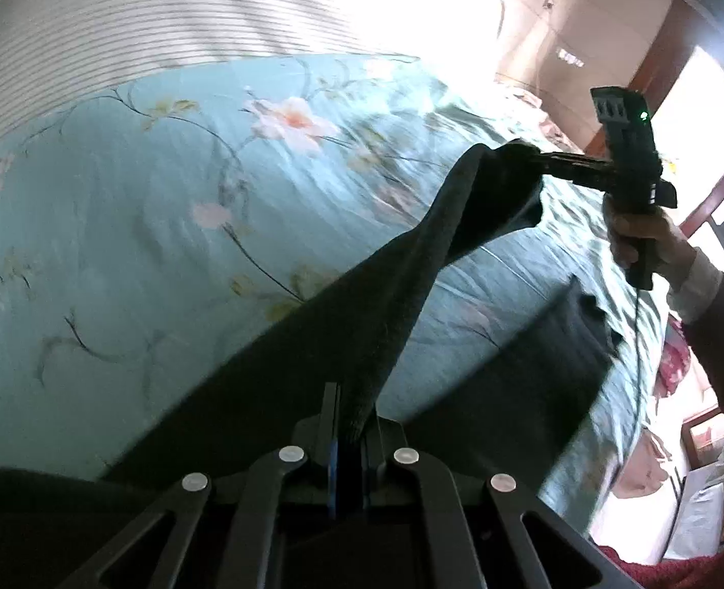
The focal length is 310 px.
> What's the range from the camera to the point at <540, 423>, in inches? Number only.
8.8
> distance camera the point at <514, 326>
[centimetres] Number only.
27.5
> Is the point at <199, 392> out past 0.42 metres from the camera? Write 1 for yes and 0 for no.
0
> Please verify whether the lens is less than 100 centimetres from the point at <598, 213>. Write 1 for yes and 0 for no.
1
